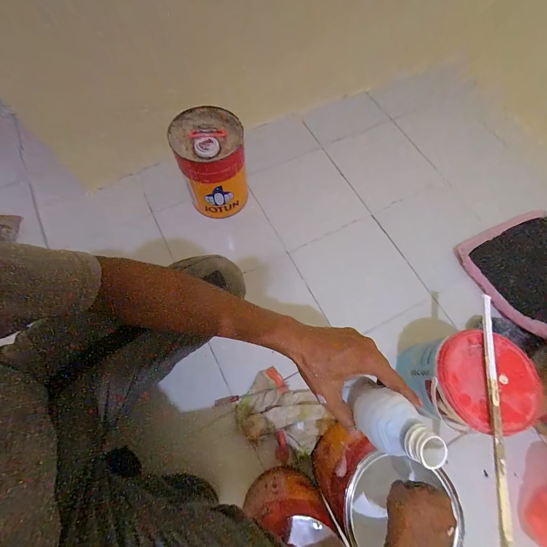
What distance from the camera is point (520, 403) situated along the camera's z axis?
0.505 metres

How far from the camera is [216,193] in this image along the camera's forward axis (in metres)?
0.746

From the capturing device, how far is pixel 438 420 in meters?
0.623

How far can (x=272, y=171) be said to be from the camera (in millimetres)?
1007

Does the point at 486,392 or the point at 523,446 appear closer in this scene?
the point at 486,392

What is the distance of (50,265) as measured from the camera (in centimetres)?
30.8

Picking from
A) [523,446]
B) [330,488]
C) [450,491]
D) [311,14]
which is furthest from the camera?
[523,446]

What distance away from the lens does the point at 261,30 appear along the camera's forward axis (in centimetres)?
48.9

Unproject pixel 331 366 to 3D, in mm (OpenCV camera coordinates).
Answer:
(67, 108, 312)

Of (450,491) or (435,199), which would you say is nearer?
(450,491)

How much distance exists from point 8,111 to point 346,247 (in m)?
0.940

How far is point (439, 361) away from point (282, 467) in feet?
1.337

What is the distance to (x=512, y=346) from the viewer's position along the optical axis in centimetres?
56.1

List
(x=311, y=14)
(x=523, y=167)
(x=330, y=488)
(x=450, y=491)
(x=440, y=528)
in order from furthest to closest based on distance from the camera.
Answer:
(x=523, y=167)
(x=330, y=488)
(x=311, y=14)
(x=450, y=491)
(x=440, y=528)

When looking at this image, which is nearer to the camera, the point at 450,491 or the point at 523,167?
the point at 450,491

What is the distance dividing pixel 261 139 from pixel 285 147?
0.303 feet

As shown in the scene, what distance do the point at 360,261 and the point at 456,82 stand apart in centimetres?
54.2

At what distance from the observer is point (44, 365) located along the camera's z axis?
32.7cm

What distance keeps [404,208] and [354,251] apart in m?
0.298

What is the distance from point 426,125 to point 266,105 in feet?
1.610

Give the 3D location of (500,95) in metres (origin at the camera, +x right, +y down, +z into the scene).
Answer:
(0.605, -0.475, 0.720)

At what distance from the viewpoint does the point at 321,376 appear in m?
0.314

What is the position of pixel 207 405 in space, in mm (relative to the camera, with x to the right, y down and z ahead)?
(-162, 324, 662)
